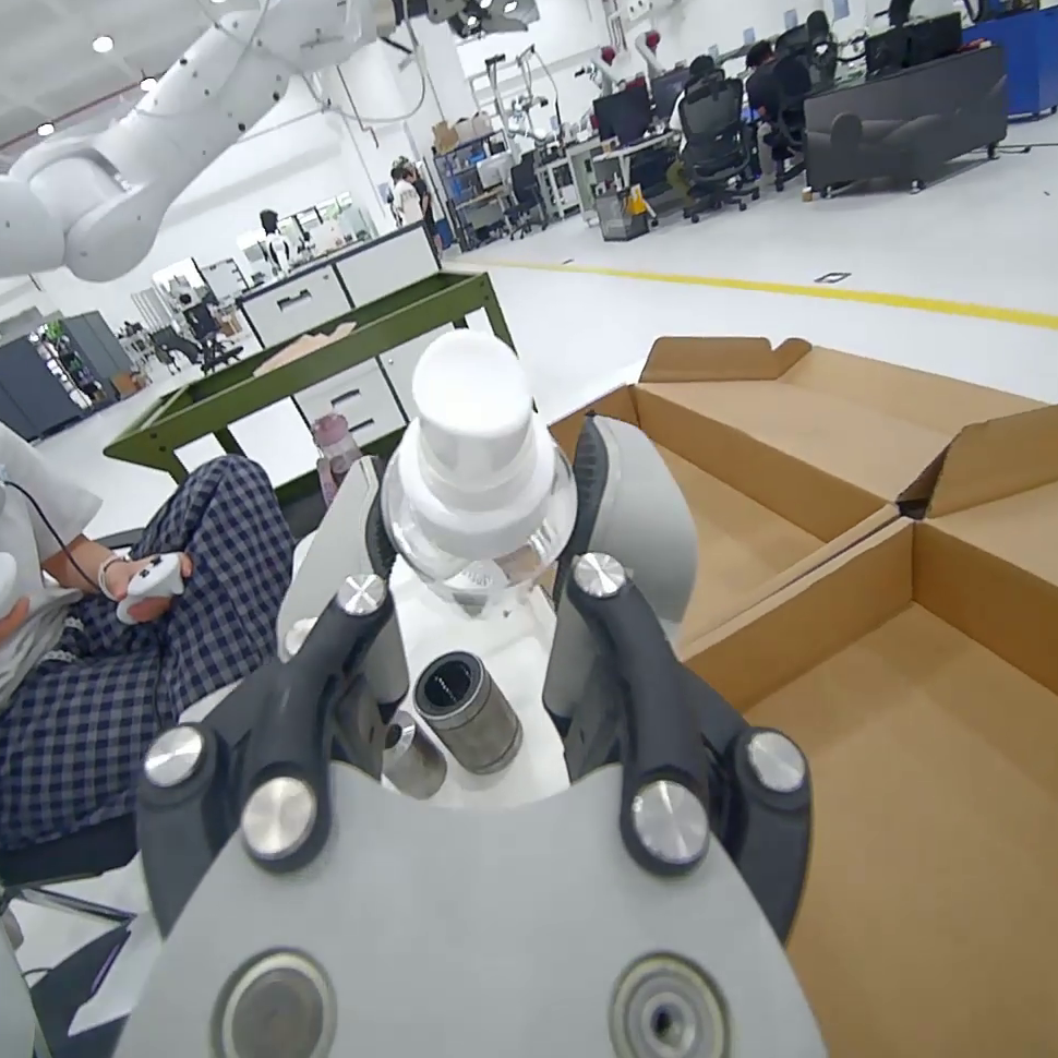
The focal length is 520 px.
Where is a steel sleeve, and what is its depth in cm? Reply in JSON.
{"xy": [472, 708], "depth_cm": 32.0}
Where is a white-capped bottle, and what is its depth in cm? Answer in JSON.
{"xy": [472, 420], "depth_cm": 8.1}
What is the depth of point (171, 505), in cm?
77.6
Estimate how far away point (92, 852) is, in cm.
58.6
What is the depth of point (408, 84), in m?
6.176
